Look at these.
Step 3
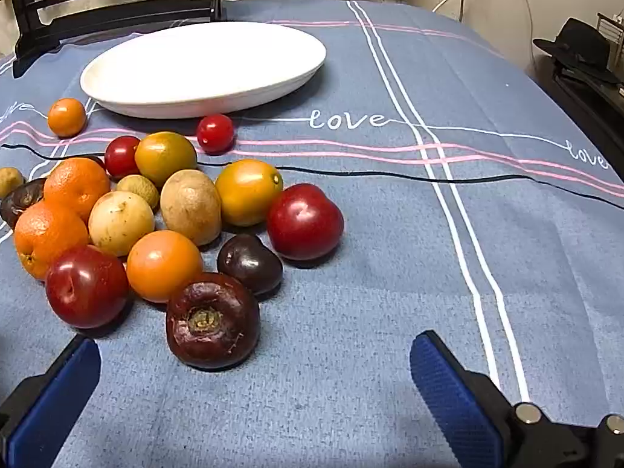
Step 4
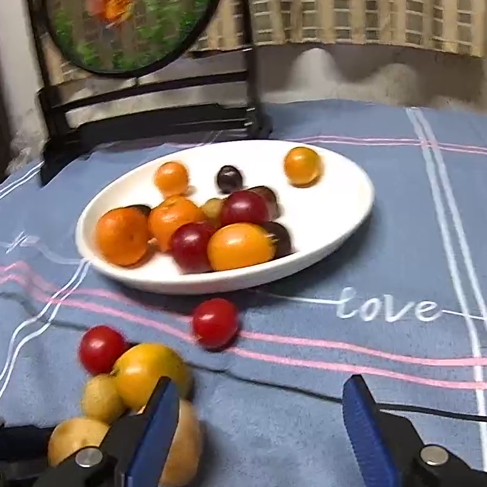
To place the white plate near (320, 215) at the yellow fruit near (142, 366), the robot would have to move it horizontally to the left in the image.
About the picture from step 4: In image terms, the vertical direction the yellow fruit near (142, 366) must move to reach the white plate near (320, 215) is up.
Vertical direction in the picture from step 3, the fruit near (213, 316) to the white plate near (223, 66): up.
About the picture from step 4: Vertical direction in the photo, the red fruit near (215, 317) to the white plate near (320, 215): up.
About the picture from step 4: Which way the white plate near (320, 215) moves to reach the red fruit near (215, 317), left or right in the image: left.
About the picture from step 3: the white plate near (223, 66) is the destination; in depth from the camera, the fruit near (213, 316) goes farther
